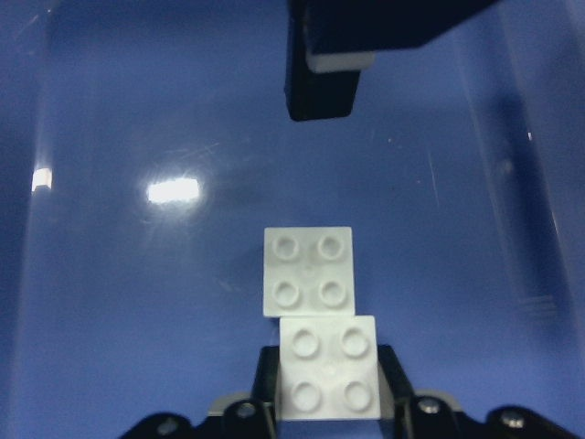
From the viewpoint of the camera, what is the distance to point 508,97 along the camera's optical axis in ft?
0.615

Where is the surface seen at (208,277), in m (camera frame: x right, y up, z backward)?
(-0.034, -0.023, -0.171)

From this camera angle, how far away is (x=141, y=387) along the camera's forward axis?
0.161 meters

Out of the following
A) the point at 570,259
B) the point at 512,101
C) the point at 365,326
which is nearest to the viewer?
the point at 365,326

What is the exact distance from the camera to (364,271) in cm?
16.9

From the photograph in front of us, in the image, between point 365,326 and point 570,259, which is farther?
point 570,259

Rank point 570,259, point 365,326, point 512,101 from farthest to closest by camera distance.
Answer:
point 512,101 → point 570,259 → point 365,326

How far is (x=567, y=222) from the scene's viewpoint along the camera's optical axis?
6.54 inches

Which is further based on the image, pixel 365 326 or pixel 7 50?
pixel 7 50

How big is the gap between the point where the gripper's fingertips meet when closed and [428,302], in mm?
48

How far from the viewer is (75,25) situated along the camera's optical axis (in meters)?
0.205

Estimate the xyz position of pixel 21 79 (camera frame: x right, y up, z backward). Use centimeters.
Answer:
(-12.4, 6.4, -19.2)

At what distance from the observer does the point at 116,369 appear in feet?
0.533

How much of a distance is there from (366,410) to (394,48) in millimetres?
107

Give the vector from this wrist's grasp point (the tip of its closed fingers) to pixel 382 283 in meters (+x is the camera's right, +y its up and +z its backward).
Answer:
(0.023, 0.033, -0.008)

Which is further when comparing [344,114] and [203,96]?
[203,96]

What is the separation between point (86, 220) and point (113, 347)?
0.177ft

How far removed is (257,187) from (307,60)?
82 mm

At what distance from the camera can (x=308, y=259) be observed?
0.492 feet

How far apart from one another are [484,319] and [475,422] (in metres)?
0.058

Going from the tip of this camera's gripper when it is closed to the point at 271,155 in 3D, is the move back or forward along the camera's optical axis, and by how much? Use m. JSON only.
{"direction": "forward", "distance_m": 0.024}

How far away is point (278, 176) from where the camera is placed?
0.181 metres

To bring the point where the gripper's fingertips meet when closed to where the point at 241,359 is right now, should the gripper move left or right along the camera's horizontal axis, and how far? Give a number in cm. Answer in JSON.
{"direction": "left", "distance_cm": 3.2}

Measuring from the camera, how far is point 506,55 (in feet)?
0.634

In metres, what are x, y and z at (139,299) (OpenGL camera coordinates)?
(-0.062, -0.032, -0.169)

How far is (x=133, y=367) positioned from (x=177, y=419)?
0.207 ft
